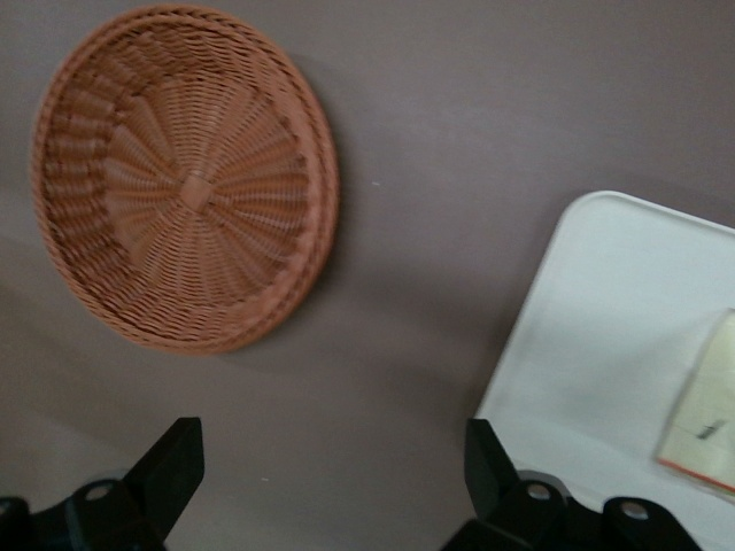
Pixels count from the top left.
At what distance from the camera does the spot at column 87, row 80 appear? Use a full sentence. The distance from the camera to the spot at column 87, row 80 is 392 millimetres.
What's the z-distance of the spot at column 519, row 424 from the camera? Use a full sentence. Seen from the camera, the spot at column 519, row 424 lies at a depth of 397 millimetres.
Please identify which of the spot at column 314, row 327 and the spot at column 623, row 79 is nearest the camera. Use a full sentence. Between the spot at column 314, row 327 and the spot at column 623, row 79, the one closer to the camera is the spot at column 623, row 79.
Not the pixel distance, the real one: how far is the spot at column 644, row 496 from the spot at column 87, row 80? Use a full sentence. Measured in 3D, the distance from the spot at column 644, row 496 to the spot at column 87, row 80 is 608 millimetres.
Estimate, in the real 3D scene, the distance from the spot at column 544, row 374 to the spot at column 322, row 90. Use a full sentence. The distance of the spot at column 544, row 374 from the spot at column 322, row 90 is about 316 millimetres.
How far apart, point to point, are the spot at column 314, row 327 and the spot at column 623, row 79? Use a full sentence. The straight-line distance between the spot at column 314, row 327 and the spot at column 623, row 79 is 330 millimetres.
